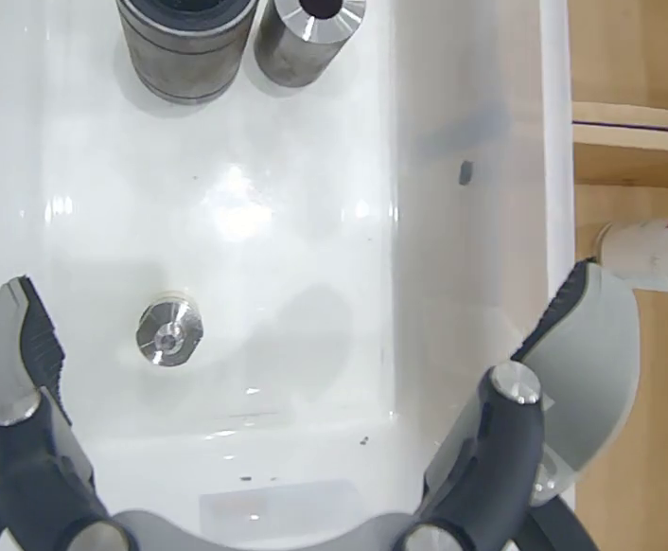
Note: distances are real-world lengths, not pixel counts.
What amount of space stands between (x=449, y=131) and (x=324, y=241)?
0.079 metres

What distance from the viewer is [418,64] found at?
223mm

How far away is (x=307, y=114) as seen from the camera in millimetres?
223

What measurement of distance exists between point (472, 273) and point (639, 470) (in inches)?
8.27

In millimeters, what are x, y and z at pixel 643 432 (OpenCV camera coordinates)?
(192, 98, 296)

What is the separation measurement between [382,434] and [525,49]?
18.8cm

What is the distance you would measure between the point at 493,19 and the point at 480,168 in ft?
0.185

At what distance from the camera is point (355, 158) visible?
23.2 centimetres

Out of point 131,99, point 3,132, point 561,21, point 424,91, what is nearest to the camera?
point 561,21

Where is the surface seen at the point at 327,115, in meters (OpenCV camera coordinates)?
(-0.004, -0.081, 0.227)

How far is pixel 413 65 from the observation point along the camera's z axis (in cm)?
22.8

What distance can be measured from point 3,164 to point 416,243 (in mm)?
192

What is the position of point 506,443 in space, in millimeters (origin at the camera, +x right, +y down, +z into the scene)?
(29, 28, 80)

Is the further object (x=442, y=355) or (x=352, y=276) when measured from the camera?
(x=352, y=276)

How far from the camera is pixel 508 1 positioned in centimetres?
16.2

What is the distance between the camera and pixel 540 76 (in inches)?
5.94

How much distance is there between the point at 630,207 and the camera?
11.15 inches

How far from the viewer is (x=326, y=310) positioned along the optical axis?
0.763ft

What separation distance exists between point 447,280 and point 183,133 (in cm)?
14.1

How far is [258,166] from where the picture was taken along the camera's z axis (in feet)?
0.714

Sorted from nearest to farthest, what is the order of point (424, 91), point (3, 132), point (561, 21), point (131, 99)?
1. point (561, 21)
2. point (3, 132)
3. point (131, 99)
4. point (424, 91)

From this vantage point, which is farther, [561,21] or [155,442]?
[155,442]
